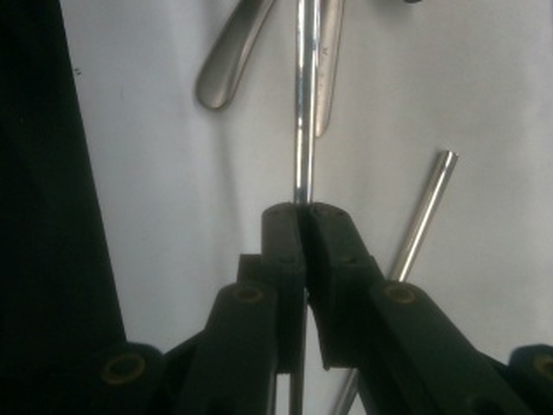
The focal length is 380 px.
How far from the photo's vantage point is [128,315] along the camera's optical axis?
0.535 feet

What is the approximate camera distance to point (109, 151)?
158 mm

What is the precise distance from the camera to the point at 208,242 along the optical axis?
166 mm

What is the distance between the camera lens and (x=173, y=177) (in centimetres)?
16.2

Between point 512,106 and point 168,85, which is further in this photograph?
point 512,106

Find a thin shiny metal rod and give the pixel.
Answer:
(301, 111)

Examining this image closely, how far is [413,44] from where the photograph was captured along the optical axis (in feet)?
0.562

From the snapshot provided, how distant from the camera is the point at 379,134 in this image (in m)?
0.172

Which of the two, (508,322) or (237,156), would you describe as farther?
(508,322)

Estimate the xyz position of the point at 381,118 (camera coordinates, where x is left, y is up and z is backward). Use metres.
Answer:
(-0.047, 0.041, -0.172)

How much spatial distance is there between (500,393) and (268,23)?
158 mm

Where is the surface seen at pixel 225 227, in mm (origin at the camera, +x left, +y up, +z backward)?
(23, -9, -166)

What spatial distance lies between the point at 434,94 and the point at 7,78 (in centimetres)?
19.6

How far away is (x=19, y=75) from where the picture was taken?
6.52 inches

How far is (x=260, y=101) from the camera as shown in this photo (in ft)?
0.539

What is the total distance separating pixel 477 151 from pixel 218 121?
122mm
